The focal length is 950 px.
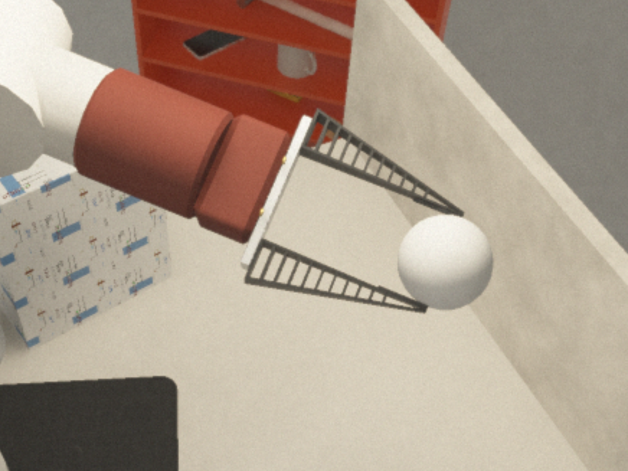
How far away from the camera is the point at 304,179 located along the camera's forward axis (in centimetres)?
111.3

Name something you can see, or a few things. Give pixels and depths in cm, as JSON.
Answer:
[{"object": "ball", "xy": [445, 262], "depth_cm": 53.8}, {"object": "box", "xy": [62, 245], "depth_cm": 86.7}]

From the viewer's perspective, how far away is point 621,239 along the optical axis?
7.038ft

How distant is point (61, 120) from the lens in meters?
0.55

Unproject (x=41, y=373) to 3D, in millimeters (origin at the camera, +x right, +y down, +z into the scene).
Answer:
(-265, 135, 924)

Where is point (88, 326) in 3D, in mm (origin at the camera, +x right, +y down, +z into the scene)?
(-228, 92, 963)

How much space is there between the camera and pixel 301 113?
2.33m

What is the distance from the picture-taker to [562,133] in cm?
236.1

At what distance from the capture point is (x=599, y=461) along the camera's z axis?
34.10 inches

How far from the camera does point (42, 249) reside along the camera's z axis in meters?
0.85

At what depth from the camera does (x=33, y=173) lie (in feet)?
2.66
